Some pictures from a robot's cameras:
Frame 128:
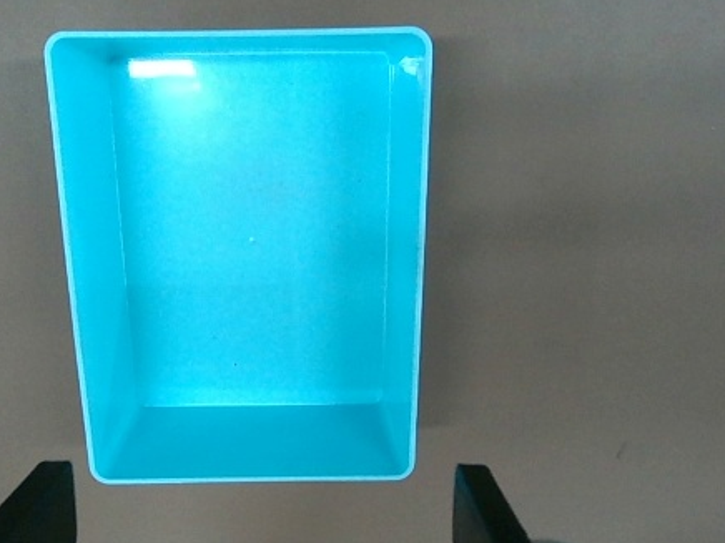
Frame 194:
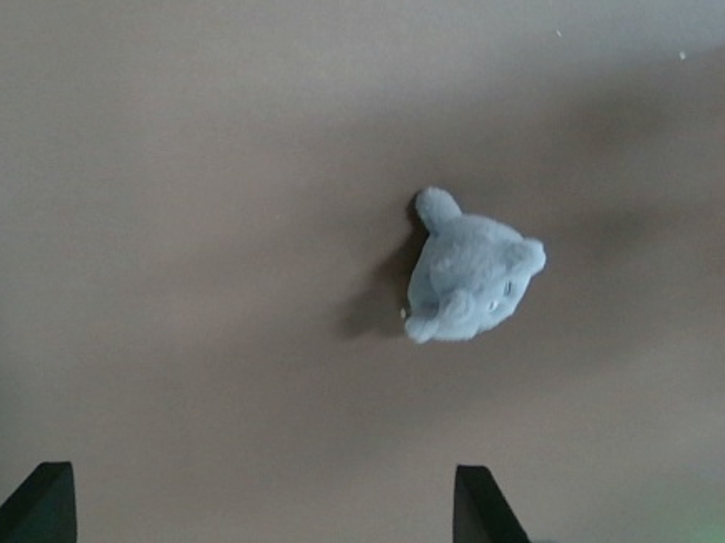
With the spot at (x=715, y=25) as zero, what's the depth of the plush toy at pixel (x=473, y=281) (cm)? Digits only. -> -15.3
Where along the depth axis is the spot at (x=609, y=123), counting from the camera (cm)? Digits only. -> 55.4
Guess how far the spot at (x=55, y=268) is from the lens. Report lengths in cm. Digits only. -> 39.0
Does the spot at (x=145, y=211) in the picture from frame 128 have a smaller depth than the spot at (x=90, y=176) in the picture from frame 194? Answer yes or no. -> No.
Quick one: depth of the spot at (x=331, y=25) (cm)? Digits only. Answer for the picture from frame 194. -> 43.7
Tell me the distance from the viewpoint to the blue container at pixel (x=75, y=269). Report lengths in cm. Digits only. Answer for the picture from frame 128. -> 42.5
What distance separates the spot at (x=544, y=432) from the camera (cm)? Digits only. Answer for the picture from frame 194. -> 59.1
